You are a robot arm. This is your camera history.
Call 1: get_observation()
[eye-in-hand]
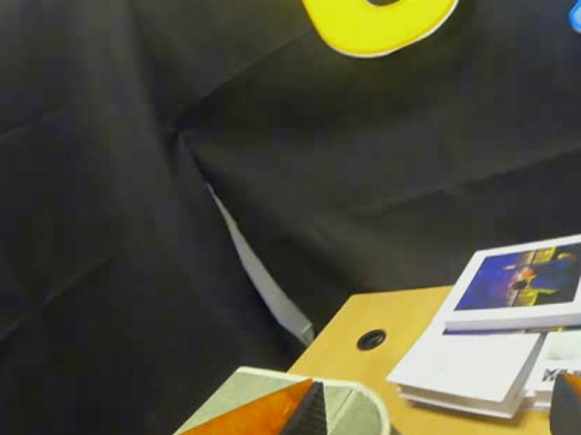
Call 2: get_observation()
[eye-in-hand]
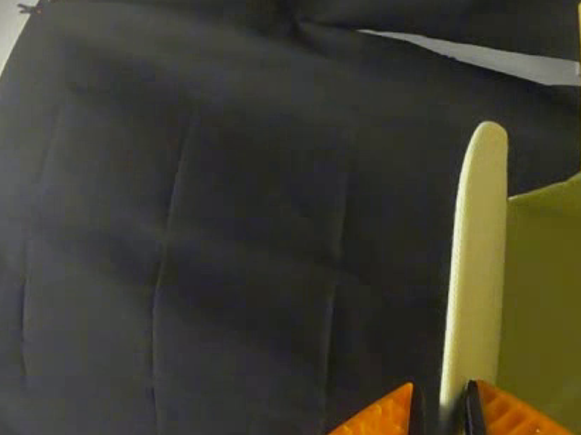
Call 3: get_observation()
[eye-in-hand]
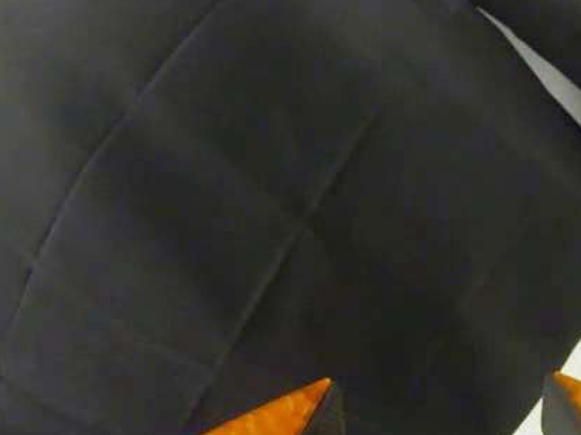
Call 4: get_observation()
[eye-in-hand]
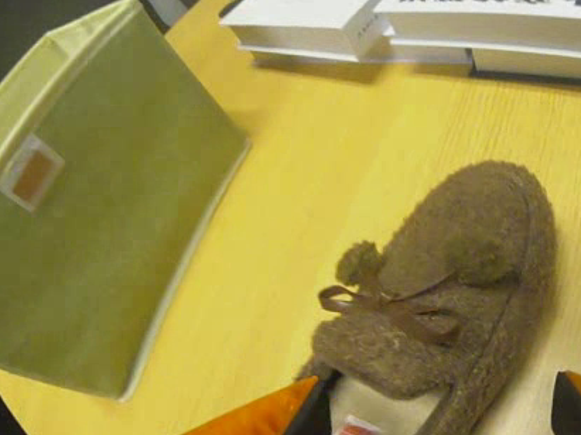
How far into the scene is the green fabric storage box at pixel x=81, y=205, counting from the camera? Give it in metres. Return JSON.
{"estimate_m": 0.282}

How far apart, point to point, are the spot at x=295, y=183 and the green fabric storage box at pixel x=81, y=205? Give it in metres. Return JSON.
{"estimate_m": 0.157}

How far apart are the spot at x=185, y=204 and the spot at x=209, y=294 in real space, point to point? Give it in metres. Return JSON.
{"estimate_m": 0.080}

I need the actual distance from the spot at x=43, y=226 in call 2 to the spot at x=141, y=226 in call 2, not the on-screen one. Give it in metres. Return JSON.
{"estimate_m": 0.331}

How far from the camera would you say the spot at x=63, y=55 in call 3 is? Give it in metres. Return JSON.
{"estimate_m": 0.820}

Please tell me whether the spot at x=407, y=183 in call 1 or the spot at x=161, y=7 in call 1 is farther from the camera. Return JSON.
{"estimate": "spot at x=161, y=7 in call 1"}

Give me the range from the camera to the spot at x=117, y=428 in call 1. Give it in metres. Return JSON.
{"estimate_m": 0.924}

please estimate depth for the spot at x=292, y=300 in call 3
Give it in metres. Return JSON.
{"estimate_m": 0.833}

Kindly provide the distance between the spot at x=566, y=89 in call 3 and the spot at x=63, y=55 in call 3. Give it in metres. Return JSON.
{"estimate_m": 1.054}

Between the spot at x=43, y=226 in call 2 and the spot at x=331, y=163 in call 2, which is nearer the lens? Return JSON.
{"estimate": "spot at x=331, y=163 in call 2"}

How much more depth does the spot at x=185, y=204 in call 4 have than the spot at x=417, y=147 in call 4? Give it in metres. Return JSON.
{"estimate_m": 0.052}

